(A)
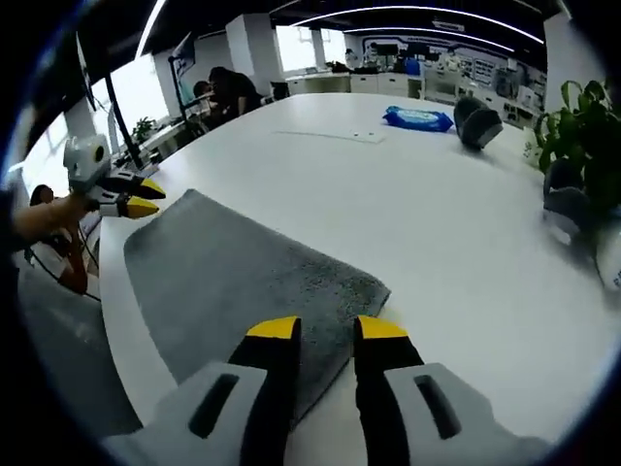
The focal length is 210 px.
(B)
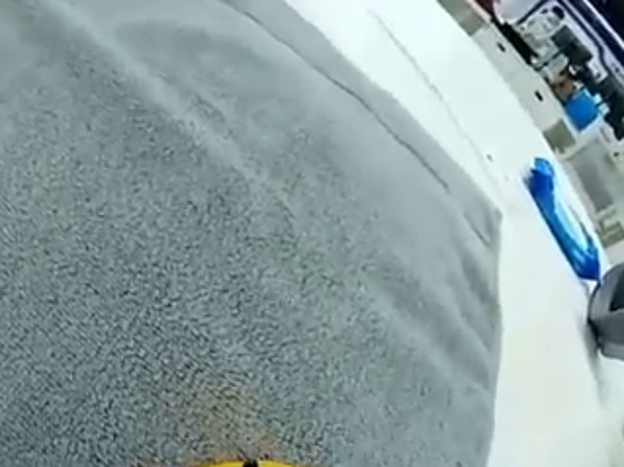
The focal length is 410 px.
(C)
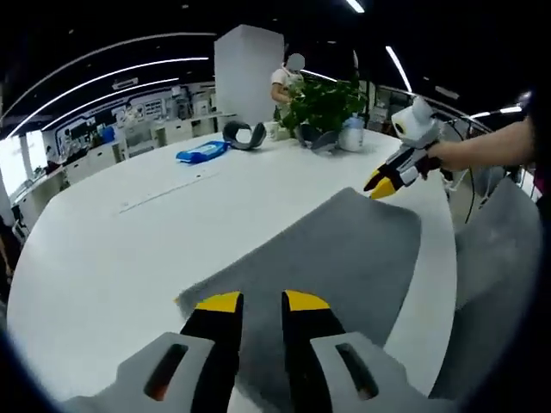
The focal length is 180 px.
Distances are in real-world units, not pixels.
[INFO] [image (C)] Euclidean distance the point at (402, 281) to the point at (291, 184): 0.292 m.
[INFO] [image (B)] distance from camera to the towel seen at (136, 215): 0.128 m.
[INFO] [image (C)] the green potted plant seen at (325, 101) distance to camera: 0.569 m.
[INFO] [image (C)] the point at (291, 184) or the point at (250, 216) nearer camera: The point at (250, 216).
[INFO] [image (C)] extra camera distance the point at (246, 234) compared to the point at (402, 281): 0.085 m.
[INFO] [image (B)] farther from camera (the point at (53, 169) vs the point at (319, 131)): The point at (319, 131).
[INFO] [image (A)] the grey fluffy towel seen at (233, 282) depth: 0.174 m.
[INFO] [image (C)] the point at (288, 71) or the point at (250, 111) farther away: The point at (250, 111).
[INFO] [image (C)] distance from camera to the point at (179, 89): 4.695 m.
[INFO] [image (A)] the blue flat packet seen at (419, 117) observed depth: 0.420 m.
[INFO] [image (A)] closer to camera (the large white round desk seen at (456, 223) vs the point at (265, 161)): The large white round desk seen at (456, 223).
